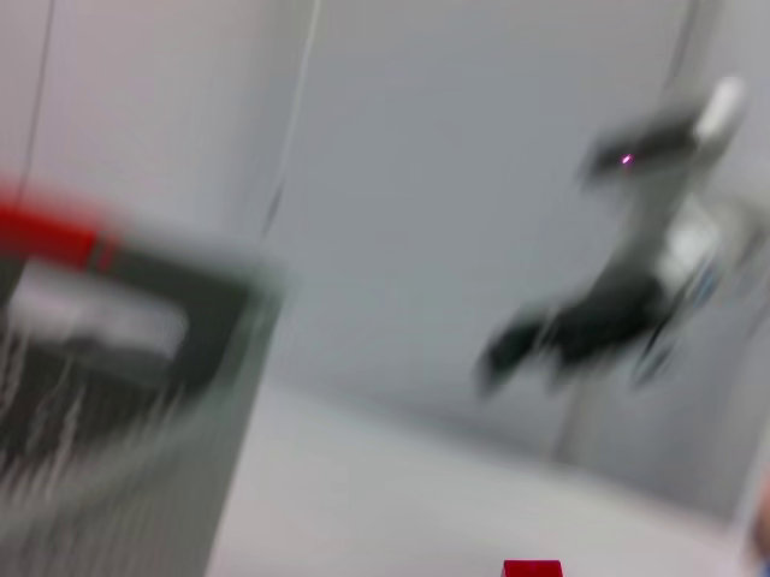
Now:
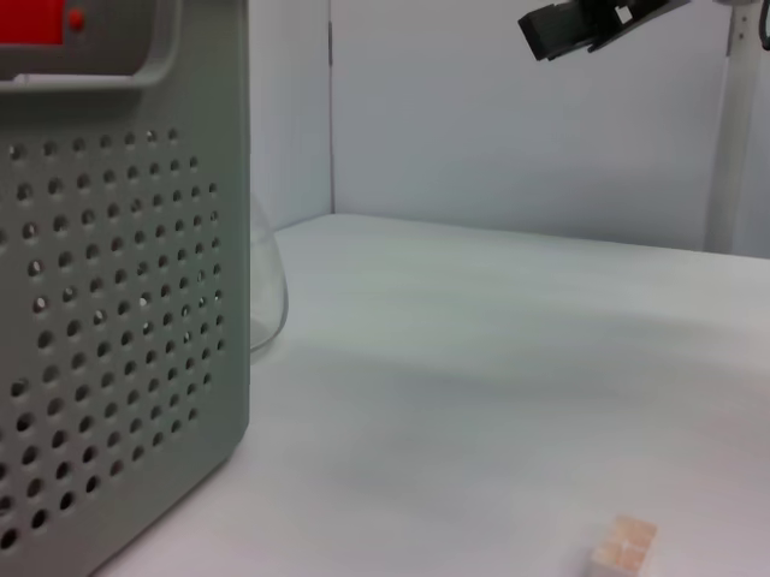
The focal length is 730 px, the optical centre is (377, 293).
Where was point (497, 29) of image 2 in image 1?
[426, 223]
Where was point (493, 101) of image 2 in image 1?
[412, 281]
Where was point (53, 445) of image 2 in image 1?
out of view
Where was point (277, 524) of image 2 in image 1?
out of view
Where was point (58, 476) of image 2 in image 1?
out of view
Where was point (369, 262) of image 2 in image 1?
[286, 418]
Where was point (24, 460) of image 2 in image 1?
out of view
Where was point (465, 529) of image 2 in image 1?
out of view
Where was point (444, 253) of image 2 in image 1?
[353, 415]
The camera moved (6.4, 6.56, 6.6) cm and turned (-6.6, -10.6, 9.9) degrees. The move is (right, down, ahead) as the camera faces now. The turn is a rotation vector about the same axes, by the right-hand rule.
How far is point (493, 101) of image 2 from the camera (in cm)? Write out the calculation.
In image 1: (412, 281)
Lens distortion: small
Without the rotation = (412, 281) rotated by (6.6, 10.6, -9.9) degrees = (540, 177)
Parallax in y = 177 − 101 = 76 px
Pixels from centre = 177 − 293 = -116 px
Depth = (focal length × move down − pixels from centre × move ahead) ÷ parallax = (730 × 6.56 − (-116) × 6.6) ÷ 76 = (4788.8 − (-765.6)) ÷ 76 = 5554.4 ÷ 76 = 73.1 cm
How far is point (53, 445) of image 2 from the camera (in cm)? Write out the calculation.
In image 1: out of view, so can't triangulate
Depth by eye ≈ 21.0 cm
